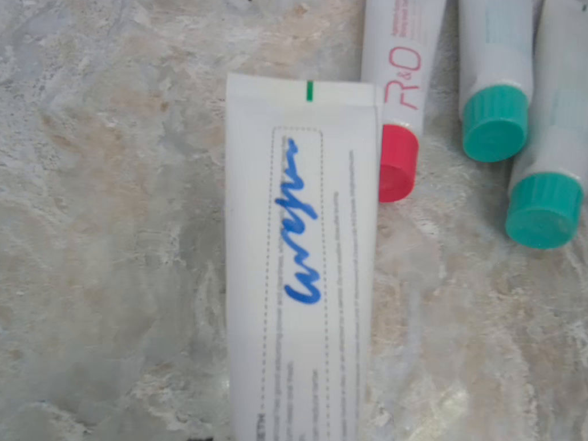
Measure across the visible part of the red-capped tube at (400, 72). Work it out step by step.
Real span: about 3.4 cm
Endpoints: (361, 67), (431, 77)
Span in pixels = sqrt((431 - 361)^2 + (77 - 67)^2) = 71 px
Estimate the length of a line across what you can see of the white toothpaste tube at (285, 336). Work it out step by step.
Real span: about 3.2 cm
Endpoints: (228, 336), (369, 338)
Span in pixels = sqrt((369 - 228)^2 + (338 - 336)^2) = 141 px
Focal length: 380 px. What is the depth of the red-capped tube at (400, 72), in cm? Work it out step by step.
Depth = focal length * real span / span in pixels = 380 * 3.4 / 71 = 18.2 cm
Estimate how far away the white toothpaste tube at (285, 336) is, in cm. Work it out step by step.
Depth = focal length * real span / span in pixels = 380 * 3.2 / 141 = 8.6 cm
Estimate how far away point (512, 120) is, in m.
0.172
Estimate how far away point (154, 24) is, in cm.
19.7
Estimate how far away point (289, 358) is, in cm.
8.2
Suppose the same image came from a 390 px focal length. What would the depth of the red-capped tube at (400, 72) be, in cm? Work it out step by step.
Depth = focal length * real span / span in pixels = 390 * 3.4 / 71 = 18.7 cm
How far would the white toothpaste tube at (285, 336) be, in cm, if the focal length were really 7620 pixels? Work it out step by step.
Depth = focal length * real span / span in pixels = 7620 * 3.2 / 141 = 172.9 cm
